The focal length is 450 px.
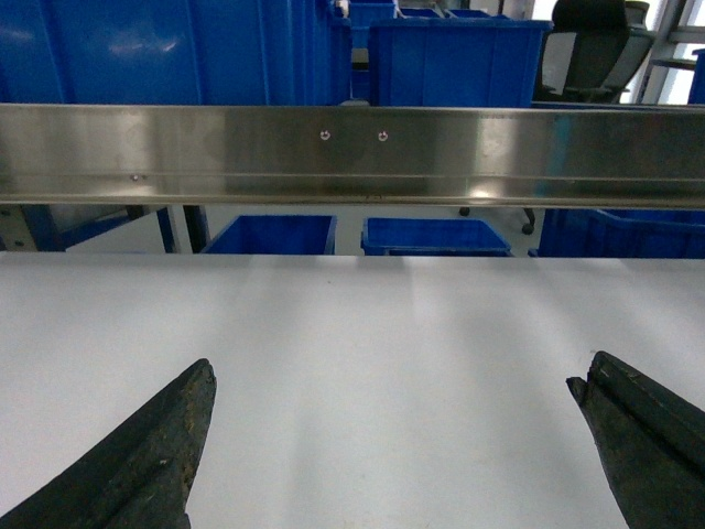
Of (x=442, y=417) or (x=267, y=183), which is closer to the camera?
(x=442, y=417)

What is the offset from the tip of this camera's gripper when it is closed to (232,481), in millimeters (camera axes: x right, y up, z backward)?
(-95, -114, -192)

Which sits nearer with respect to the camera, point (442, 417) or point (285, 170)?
point (442, 417)

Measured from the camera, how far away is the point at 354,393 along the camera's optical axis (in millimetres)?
362

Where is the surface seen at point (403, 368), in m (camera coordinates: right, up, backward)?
(0.034, -0.082, -0.388)

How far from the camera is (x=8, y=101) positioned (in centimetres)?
44.3

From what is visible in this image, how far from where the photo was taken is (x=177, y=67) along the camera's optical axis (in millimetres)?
428

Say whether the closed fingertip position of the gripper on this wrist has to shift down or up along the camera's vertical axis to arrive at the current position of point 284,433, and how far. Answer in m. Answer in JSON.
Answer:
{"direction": "down", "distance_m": 0.094}

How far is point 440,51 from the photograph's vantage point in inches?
34.92

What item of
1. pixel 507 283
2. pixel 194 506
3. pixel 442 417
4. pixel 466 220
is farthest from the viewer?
pixel 466 220

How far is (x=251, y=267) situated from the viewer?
21.03 inches

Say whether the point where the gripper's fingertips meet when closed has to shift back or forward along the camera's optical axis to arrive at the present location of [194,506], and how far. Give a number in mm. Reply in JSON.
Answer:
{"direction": "forward", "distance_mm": 177}

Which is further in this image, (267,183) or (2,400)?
(267,183)

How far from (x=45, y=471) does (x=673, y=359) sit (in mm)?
512

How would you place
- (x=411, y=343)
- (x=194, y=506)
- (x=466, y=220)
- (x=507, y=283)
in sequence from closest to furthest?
(x=194, y=506) → (x=411, y=343) → (x=507, y=283) → (x=466, y=220)

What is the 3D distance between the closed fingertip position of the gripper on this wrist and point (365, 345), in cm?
31.7

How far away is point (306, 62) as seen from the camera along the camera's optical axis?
0.466 metres

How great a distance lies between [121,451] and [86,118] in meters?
0.467

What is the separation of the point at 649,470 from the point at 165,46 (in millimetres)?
486

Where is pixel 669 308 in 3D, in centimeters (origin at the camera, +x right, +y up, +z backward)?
(32.9, -3.6, -47.9)

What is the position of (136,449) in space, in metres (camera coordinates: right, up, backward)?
(-0.037, -0.028, -0.071)

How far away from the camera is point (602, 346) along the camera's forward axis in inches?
16.52

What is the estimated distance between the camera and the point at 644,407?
0.082 m

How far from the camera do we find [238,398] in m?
0.356

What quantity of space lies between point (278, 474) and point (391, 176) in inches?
11.99

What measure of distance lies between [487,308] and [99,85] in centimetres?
45.1

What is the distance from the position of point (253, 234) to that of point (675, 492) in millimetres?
1506
